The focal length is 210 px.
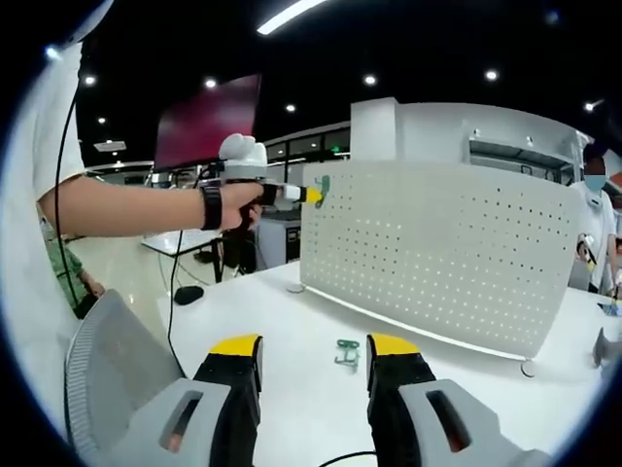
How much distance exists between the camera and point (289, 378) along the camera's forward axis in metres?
0.279

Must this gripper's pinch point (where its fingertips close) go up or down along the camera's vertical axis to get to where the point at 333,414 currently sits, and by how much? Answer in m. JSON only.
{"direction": "down", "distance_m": 0.189}

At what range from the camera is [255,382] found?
0.071 m

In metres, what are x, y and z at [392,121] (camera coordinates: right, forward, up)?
(1.048, 2.289, 1.606)

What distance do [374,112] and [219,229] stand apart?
2.977 meters

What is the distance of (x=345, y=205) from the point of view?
0.494 metres

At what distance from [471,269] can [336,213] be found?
0.346m

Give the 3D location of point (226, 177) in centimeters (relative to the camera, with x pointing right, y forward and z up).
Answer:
(-13.0, 27.7, 9.4)

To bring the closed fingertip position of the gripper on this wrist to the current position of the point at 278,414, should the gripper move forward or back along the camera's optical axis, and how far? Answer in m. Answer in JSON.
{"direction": "forward", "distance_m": 0.078}

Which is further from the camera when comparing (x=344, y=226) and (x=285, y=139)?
(x=285, y=139)

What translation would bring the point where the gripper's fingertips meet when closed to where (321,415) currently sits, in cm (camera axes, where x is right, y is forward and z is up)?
(-0.2, 8.1, -18.9)

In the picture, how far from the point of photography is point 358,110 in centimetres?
257.9

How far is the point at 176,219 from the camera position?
0.216m

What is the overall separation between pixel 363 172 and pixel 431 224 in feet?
0.629

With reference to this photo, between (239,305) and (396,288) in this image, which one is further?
(239,305)

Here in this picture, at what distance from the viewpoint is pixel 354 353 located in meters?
0.346

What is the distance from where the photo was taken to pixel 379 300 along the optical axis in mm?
462

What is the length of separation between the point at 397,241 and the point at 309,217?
263mm

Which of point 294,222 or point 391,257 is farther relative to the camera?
point 294,222

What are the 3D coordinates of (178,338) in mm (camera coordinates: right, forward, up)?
(-287, 328, -206)

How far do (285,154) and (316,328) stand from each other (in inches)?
191.15

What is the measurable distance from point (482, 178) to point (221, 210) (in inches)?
17.30

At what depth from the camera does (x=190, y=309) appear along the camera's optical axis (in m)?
0.441

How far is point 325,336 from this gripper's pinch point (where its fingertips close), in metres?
0.311

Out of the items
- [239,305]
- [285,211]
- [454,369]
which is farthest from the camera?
[285,211]

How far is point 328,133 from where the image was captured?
3.867m

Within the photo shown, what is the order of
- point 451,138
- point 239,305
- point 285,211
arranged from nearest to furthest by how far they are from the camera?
point 239,305 < point 451,138 < point 285,211
